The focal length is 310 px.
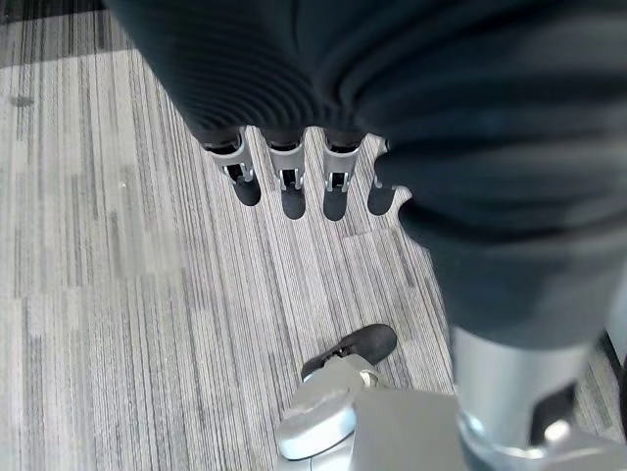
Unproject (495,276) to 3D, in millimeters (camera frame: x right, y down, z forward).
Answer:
(37, 5, 65)

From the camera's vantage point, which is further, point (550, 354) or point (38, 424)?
point (38, 424)

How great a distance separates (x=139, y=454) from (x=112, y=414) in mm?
84

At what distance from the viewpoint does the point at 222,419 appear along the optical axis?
55.3cm

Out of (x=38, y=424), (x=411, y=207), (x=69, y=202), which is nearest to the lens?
(x=411, y=207)

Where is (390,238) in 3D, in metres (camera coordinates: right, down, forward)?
(0.156, -0.032, 0.674)

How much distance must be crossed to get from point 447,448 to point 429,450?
0.01m

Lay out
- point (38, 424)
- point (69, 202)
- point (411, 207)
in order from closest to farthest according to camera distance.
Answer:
point (411, 207)
point (38, 424)
point (69, 202)

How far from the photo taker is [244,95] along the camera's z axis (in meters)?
0.07

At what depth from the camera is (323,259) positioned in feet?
2.13

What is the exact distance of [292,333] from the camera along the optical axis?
0.60m

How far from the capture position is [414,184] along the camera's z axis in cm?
6.8

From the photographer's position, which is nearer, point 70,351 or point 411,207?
point 411,207

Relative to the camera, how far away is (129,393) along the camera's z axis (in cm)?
55.0

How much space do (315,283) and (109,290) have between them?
1.311 ft

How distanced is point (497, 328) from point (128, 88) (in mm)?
915

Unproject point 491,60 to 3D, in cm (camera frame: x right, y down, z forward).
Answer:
(2.3, -2.6, 4.2)

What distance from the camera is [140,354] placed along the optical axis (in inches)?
22.39

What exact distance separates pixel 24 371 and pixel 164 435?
0.910 feet

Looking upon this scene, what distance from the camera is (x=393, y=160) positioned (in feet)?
0.23

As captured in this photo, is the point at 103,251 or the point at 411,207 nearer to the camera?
the point at 411,207

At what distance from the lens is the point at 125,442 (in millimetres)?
530

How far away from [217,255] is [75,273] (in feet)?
0.87
